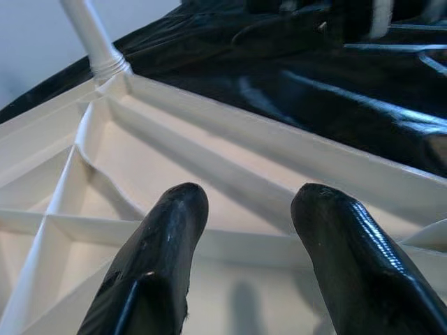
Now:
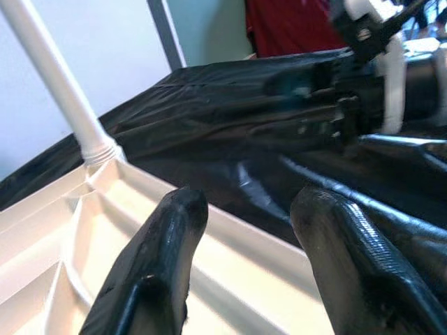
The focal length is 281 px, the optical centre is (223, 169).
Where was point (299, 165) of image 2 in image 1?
[299, 75]
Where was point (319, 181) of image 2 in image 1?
[317, 86]
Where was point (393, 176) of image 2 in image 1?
[389, 79]
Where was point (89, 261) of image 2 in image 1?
[99, 149]
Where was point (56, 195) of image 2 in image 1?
[68, 102]
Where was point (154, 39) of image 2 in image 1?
out of view
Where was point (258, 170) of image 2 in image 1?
[259, 81]
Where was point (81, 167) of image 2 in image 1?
[90, 80]
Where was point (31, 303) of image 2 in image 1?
[50, 176]
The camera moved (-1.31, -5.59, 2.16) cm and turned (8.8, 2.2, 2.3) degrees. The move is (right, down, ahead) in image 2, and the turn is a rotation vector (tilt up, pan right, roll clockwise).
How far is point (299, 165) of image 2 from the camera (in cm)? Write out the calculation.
Same point in image 1: (299, 75)
Lens distortion: small
Without the rotation = (299, 75) rotated by (-8.8, -2.2, -2.3) degrees = (282, 119)
Disparity in y = 119 - 165 = -46 px
Pixels from centre = 119 - 169 = -50 px
Depth = (focal length * move down - pixels from centre * move ahead) / disparity = (281 * (-5.59) - (-50) * 2.16) / (-46) = (-1570.79 - (-108)) / (-46) = -1462.79 / (-46) = 31.8 cm
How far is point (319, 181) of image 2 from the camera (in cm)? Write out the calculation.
Same point in image 1: (317, 86)
Lens distortion: small
Without the rotation = (317, 86) rotated by (-8.8, -2.2, -2.3) degrees = (300, 129)
Disparity in y = 129 - 181 = -52 px
Pixels from centre = 129 - 169 = -40 px
Depth = (focal length * move down - pixels from centre * move ahead) / disparity = (281 * (-5.59) - (-40) * 2.16) / (-52) = (-1570.79 - (-86.4)) / (-52) = -1484.39 / (-52) = 28.5 cm
